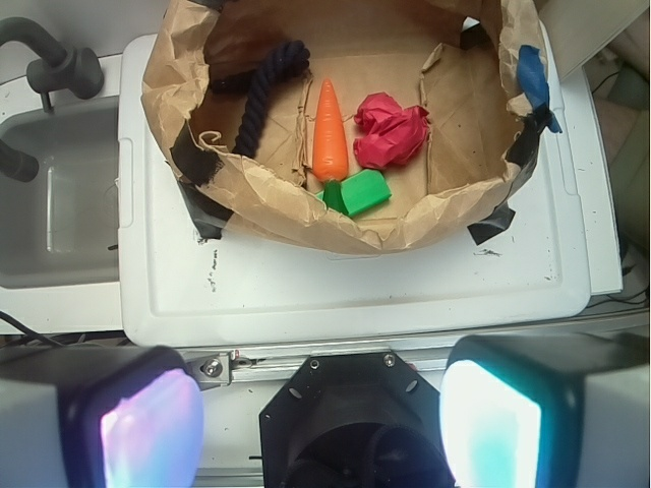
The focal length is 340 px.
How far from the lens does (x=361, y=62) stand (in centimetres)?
29.0

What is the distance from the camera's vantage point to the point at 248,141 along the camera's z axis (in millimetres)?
271

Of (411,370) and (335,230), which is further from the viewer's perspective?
(411,370)

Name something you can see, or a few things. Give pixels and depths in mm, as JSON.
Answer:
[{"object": "grey sink", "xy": [62, 202], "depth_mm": 358}, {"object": "dark faucet", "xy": [55, 66], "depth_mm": 272}]

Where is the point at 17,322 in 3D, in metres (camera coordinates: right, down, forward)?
(-0.268, 0.068, 0.286)

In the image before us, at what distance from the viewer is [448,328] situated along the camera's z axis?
10.61 inches

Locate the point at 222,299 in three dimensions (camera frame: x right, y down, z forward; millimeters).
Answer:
(-73, 42, 279)

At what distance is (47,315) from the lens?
0.954ft

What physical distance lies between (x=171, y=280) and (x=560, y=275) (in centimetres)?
32.7

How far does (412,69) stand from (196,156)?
0.720ft

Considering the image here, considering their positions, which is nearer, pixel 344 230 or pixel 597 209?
pixel 344 230

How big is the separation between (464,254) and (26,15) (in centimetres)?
42.5

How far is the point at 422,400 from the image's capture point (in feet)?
0.81

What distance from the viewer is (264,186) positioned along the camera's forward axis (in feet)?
0.54

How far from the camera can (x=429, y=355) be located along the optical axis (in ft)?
0.89

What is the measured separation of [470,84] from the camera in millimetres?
282

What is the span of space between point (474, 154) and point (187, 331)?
0.931 ft

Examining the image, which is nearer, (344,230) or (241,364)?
(344,230)
